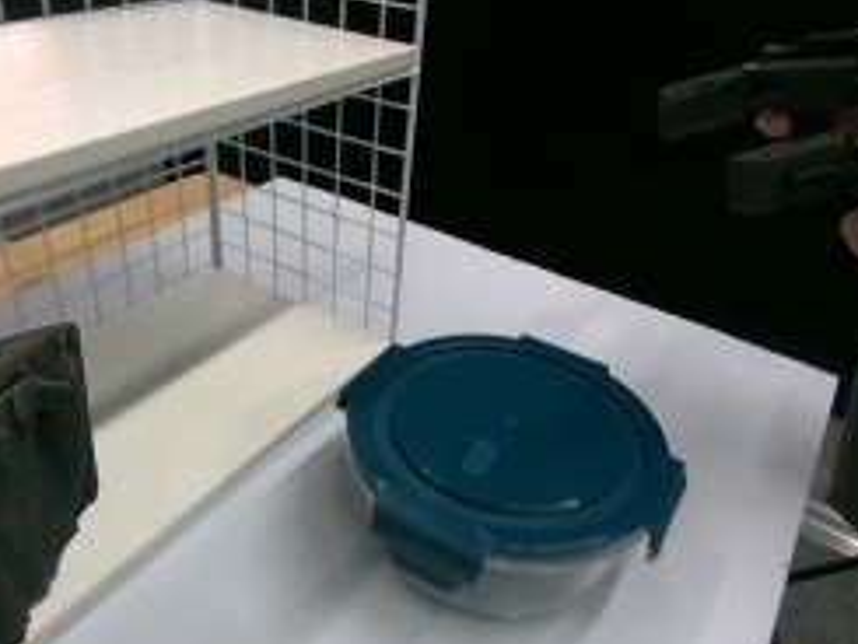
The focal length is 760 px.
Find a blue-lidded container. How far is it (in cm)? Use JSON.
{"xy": [520, 470], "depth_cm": 32.3}
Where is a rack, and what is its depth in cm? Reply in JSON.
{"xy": [29, 117], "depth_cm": 26.1}
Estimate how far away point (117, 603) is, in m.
0.330
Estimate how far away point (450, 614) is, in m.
0.341
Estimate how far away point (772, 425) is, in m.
0.472
